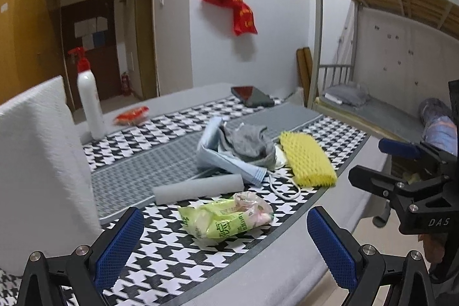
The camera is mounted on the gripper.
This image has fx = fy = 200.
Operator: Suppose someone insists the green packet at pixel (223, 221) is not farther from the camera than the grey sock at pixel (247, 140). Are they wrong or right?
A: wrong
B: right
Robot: B: right
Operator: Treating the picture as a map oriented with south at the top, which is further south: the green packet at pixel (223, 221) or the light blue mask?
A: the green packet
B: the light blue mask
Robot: B: the light blue mask
